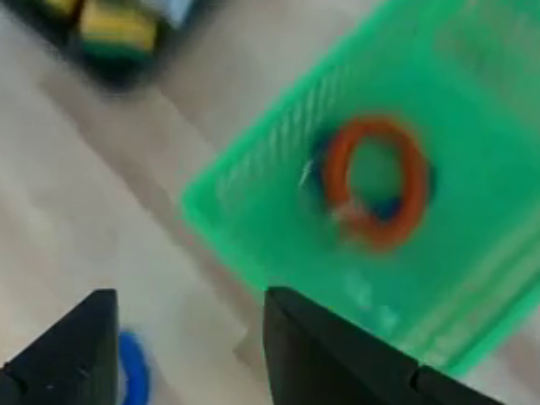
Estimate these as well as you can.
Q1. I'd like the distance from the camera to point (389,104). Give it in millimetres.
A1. 295mm

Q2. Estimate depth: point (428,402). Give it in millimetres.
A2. 69mm

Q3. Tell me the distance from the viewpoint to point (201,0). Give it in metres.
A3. 0.262m

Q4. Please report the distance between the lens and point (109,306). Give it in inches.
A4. 3.8in

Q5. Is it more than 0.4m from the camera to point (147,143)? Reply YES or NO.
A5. NO

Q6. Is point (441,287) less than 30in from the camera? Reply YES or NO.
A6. YES

